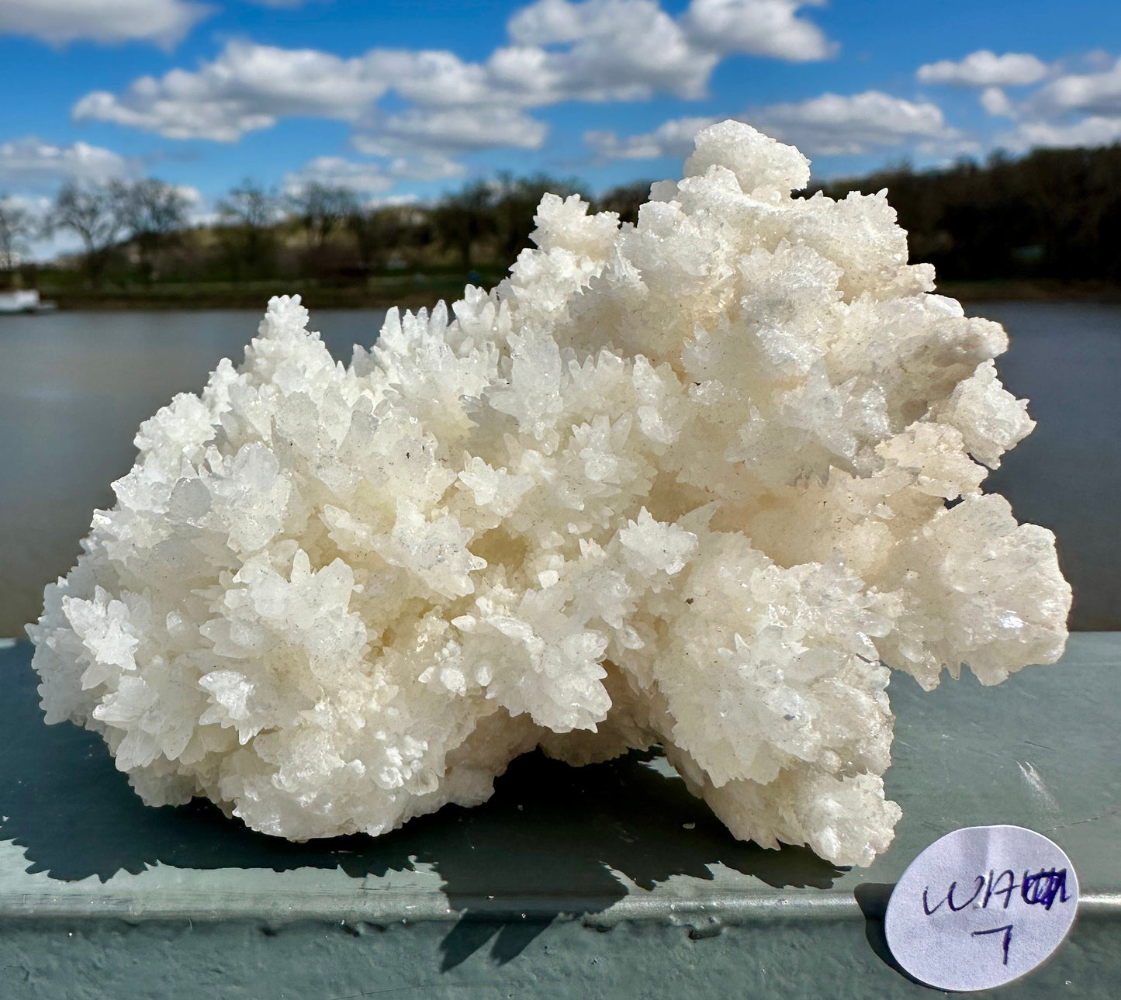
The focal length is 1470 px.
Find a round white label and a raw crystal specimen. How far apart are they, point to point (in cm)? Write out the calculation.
Round white label: pixel (982, 907), depth ≈ 15.6 cm
Raw crystal specimen: pixel (571, 529), depth ≈ 15.9 cm
Gap in the image plane ≈ 5.9 cm
Depth gap = 15.9 - 15.6 = 0.3 cm
Straight-line distance = sqrt(gap in the image plane^2 + depth gap^2) = sqrt(5.9^2 + 0.3^2) = 5.9 cm
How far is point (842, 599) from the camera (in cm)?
15.2
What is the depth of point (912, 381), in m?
0.152
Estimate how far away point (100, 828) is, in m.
0.165
